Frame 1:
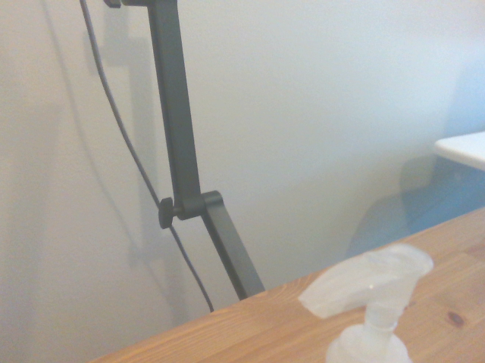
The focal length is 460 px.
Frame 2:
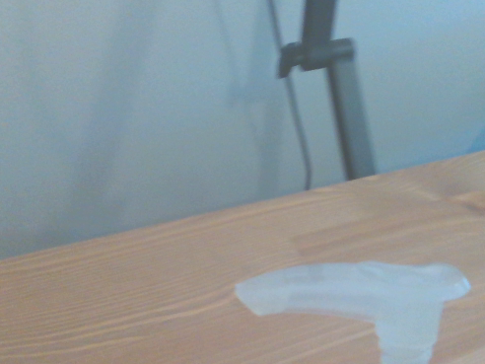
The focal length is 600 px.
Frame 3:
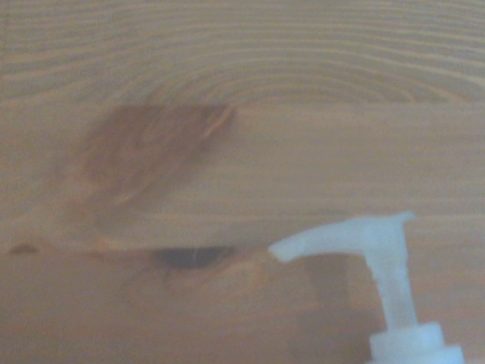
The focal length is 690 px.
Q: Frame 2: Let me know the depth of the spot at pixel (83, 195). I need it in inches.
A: 32.4 in.
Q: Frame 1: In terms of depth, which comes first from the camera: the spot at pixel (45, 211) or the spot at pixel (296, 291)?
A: The spot at pixel (296, 291).
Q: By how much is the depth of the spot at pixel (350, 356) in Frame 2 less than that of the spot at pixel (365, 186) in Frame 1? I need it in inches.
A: 25.3 in.
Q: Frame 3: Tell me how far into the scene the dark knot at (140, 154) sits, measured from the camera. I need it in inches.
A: 8.4 in.
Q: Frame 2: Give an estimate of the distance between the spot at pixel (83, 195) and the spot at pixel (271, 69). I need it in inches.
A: 12.1 in.
